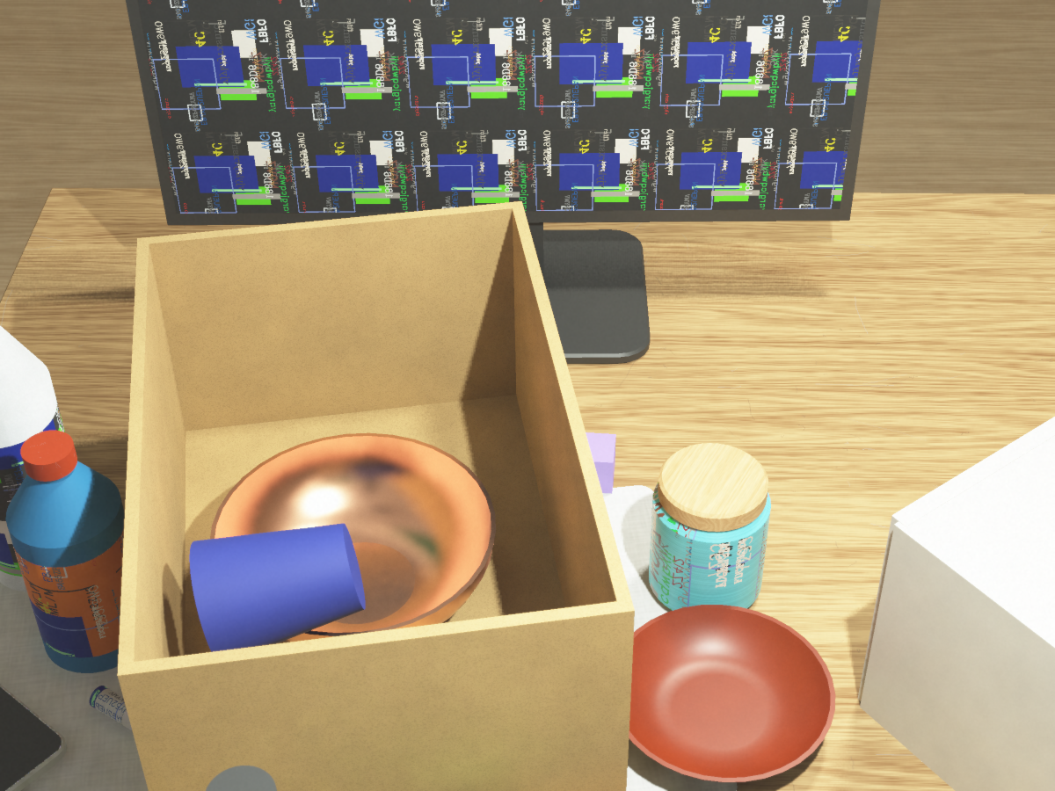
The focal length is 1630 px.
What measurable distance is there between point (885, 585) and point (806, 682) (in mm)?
101

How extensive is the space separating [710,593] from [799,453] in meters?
0.185

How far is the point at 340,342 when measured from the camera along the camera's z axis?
3.815 ft

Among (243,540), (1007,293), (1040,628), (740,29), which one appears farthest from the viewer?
(1007,293)

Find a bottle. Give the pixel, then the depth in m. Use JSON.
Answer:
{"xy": [69, 553], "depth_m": 0.956}

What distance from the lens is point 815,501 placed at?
1136 millimetres

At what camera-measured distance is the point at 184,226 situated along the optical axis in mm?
1402

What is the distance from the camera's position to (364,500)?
1.114 metres

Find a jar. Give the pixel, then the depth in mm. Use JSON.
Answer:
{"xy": [709, 527], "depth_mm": 995}

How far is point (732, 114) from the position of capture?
3.939 feet

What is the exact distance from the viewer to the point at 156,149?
122.3cm

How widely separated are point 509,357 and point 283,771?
414mm

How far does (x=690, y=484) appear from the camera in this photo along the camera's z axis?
1009mm

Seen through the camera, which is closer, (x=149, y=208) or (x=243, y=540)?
(x=243, y=540)

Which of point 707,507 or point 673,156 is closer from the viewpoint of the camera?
point 707,507

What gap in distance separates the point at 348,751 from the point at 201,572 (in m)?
0.137

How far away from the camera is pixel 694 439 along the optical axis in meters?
1.187

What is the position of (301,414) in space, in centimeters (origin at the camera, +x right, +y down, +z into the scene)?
(-16.6, 1.4, 120.0)

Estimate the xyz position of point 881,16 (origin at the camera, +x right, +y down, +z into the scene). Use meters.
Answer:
(0.718, -0.770, 3.309)
